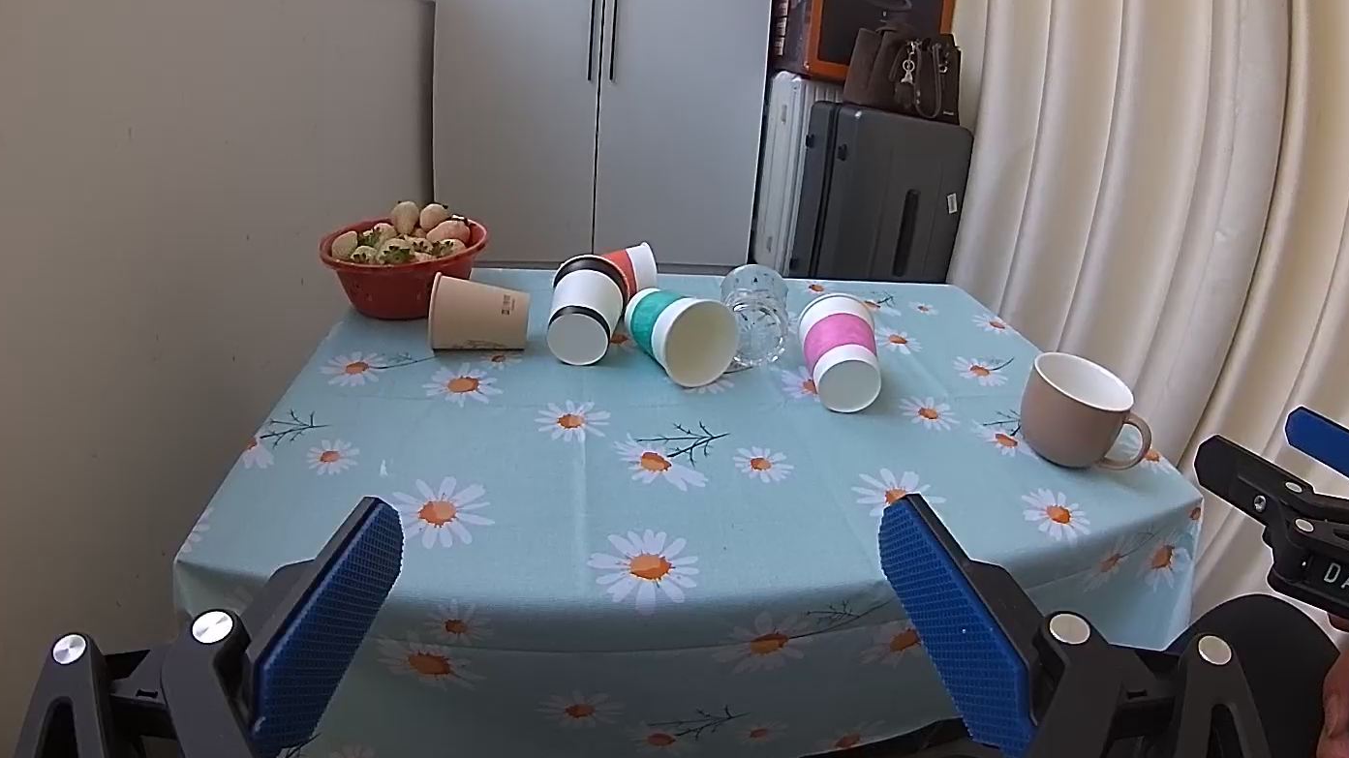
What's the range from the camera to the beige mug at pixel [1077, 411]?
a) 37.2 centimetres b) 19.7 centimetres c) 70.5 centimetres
a
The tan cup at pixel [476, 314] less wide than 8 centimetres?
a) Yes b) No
a
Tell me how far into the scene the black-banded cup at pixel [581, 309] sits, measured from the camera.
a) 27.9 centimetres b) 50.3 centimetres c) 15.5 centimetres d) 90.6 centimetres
b
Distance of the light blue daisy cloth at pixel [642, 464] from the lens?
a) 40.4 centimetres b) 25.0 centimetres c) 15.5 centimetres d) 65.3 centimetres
a
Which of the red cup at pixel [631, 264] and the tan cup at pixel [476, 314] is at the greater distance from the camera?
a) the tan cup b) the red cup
b
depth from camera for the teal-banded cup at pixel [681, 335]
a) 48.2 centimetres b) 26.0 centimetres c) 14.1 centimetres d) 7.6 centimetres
a
